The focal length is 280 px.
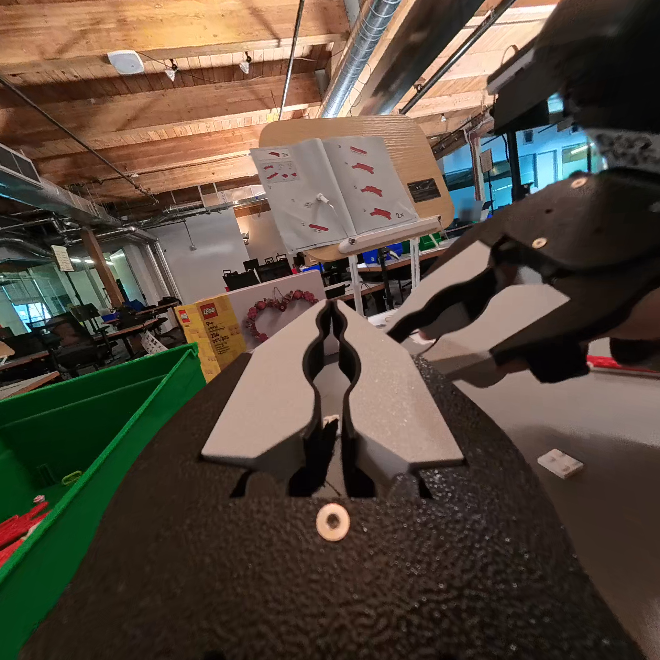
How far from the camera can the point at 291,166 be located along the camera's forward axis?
0.43 m

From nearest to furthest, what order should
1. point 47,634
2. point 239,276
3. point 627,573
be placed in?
point 47,634 < point 627,573 < point 239,276

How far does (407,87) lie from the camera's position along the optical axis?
3415mm

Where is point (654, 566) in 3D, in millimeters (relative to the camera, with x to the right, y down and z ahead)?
(139, 101, 118)

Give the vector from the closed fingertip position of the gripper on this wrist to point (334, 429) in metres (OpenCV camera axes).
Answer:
(0.004, 0.109, 0.108)

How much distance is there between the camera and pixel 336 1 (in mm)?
2851

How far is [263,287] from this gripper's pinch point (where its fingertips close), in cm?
28.6

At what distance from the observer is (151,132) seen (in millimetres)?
4303

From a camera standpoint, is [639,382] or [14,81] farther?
[14,81]

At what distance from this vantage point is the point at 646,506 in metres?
0.14

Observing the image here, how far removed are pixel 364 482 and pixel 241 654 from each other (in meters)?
0.18

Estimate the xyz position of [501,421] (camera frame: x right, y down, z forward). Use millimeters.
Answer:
(136, 73, 220)

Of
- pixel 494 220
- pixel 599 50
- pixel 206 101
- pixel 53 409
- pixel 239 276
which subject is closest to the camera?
pixel 599 50

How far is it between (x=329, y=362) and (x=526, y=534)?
0.38m

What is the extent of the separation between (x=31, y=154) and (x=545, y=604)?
5806mm

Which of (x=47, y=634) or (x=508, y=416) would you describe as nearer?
(x=47, y=634)

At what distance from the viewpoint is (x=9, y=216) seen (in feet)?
15.82

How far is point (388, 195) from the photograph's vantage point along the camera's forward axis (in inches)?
19.00

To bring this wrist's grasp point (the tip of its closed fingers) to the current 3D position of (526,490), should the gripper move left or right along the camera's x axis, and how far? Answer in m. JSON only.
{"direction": "right", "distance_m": 0.041}

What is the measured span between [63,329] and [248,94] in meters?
3.92

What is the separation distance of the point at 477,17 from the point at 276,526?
5.45 metres

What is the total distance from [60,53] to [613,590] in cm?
411.4

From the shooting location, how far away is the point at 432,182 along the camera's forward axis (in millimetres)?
535

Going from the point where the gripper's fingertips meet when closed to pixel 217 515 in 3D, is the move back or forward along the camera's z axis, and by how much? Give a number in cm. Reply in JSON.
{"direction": "back", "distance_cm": 10.2}

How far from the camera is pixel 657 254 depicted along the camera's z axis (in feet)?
0.37

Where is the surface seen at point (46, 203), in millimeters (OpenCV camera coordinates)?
(-3959, -1771, 3872)

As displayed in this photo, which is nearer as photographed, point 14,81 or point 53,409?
point 53,409
